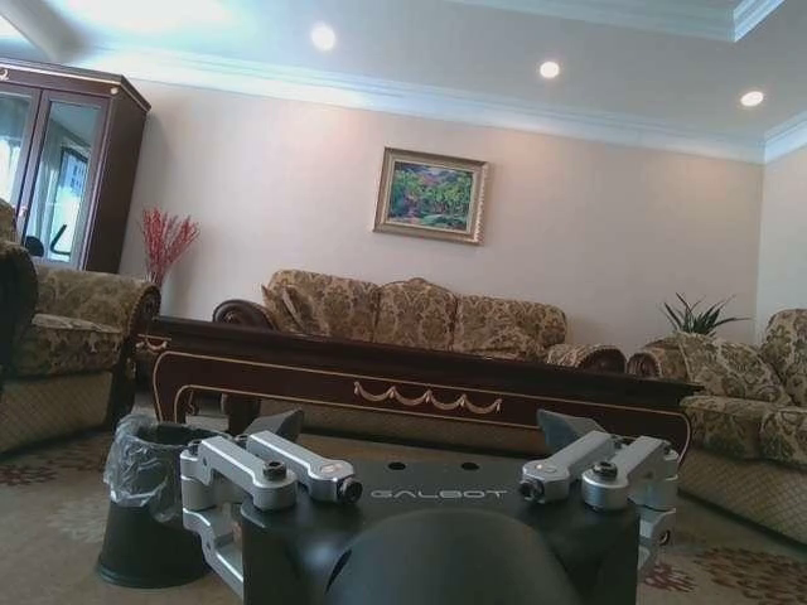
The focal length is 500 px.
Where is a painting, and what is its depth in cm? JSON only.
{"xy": [430, 194], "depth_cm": 372.1}
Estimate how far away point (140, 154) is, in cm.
365.4
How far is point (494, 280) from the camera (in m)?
3.690
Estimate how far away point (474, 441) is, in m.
2.656
